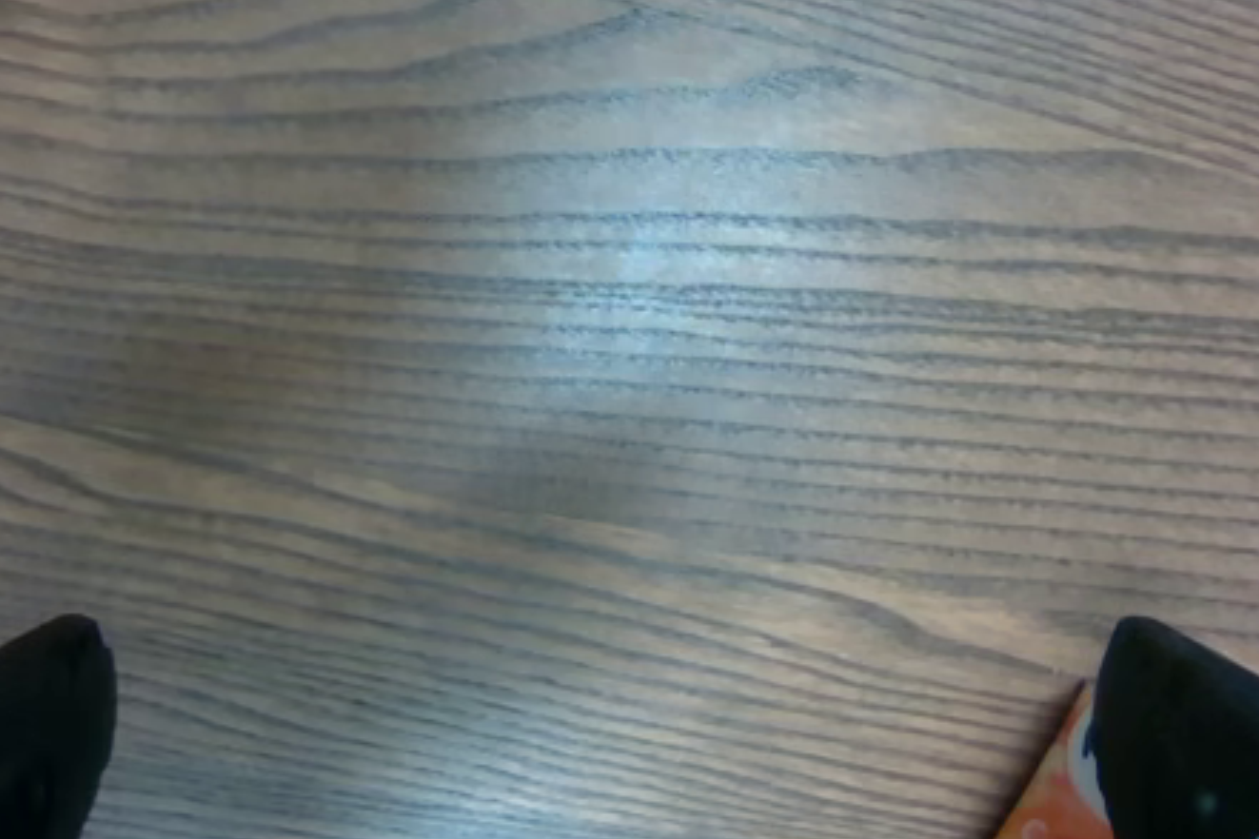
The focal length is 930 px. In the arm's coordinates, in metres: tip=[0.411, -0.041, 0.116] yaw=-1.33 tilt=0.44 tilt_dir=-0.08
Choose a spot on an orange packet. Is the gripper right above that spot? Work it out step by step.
Orange packet: at (1054, 794)
Spot straight below the gripper: (511, 465)
Gap right in the image ~ 0.136 m
Gap up in the image ~ -0.085 m
Image right, in the arm's axes = (cos(yaw), sin(yaw)) = (cos(-1.33), sin(-1.33)) = (0.238, -0.971)
Image up, in the arm's axes = (-sin(yaw), cos(yaw)) = (0.971, 0.238)
Move = gap right * image right + gap up * image up = 0.136 * (0.238, -0.971) + (-0.085) * (0.971, 0.238) = (-0.050, -0.152) m
Target = tip + move = (0.411, -0.041) + (-0.050, -0.152) = (0.361, -0.193) m
Length of the move = sqrt((-0.050)**2 + (-0.152)**2) = 0.160 m
Lined up (within 0.02 m)? 0.160 >= 0.02, so no
